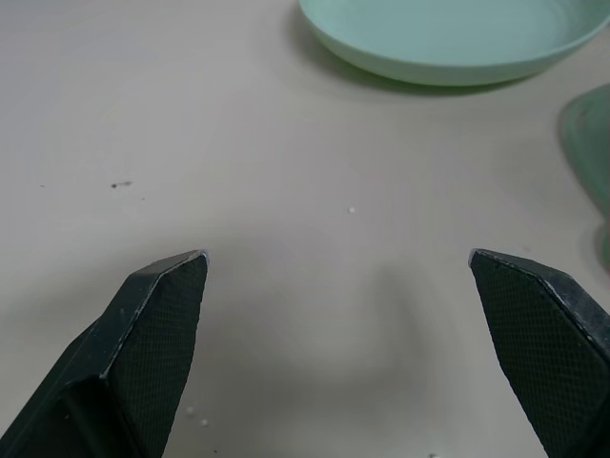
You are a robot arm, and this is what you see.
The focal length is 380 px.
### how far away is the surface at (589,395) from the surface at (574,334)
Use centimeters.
About 1.0 centimeters.

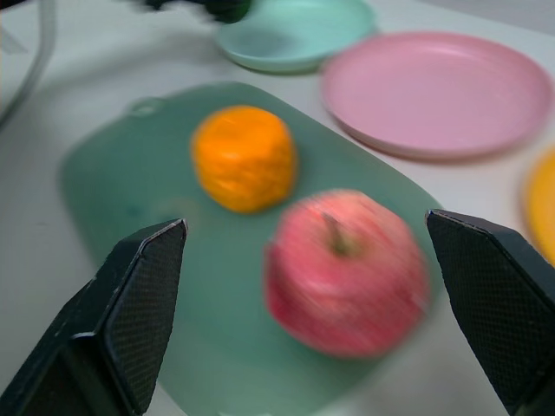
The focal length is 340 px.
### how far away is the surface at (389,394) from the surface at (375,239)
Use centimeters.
About 7.2 centimeters.

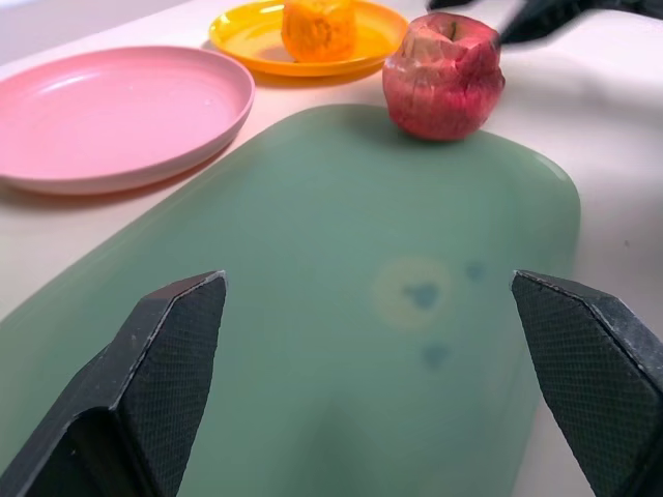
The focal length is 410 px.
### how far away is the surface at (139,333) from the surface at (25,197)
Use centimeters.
About 23.6 centimeters.

